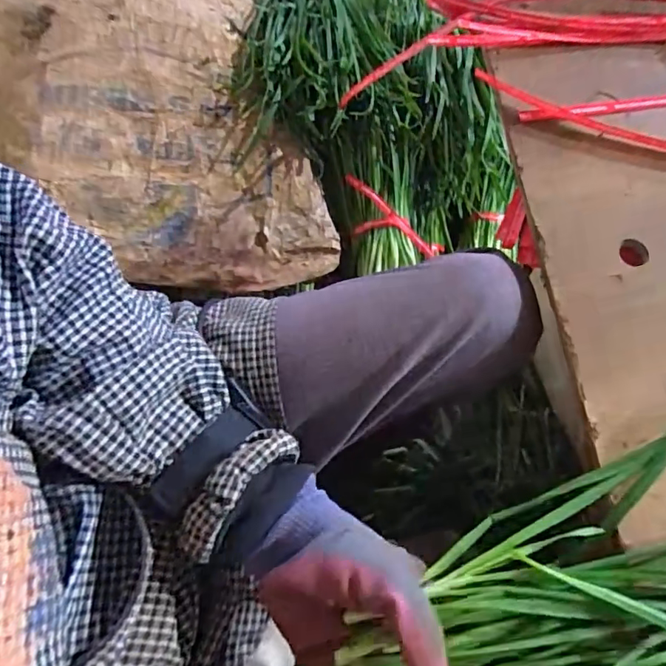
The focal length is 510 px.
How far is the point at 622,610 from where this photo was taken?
282 millimetres

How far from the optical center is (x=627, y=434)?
1.042 feet

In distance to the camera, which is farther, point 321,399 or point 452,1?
point 452,1

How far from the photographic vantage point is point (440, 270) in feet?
1.254

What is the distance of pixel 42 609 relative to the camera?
0.281 metres

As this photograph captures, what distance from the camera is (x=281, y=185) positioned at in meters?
0.659

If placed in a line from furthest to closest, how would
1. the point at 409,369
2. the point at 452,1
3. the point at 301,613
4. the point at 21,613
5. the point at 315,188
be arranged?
the point at 315,188 → the point at 452,1 → the point at 409,369 → the point at 301,613 → the point at 21,613

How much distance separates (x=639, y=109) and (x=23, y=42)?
2.337 feet

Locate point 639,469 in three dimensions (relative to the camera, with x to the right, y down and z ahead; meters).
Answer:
(0.194, 0.085, 0.310)

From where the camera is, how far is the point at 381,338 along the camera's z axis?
37.6 cm

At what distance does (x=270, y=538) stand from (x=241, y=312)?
0.588ft

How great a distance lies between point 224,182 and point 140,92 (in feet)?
0.487

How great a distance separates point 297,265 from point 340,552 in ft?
1.404

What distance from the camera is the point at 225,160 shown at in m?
0.642

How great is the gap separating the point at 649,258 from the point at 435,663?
293mm

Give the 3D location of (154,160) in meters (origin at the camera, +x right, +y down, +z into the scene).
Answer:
(-0.211, -0.212, 0.626)

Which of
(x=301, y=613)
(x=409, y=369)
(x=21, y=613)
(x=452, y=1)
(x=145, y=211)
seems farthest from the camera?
(x=145, y=211)

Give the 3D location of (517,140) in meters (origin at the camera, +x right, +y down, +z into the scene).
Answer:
(0.158, -0.165, 0.396)

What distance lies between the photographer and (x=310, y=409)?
0.393 metres

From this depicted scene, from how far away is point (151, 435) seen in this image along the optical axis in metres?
0.328

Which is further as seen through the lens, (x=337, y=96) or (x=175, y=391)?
(x=337, y=96)

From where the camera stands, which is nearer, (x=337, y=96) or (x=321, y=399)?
(x=321, y=399)

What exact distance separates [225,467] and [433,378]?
15.9 centimetres
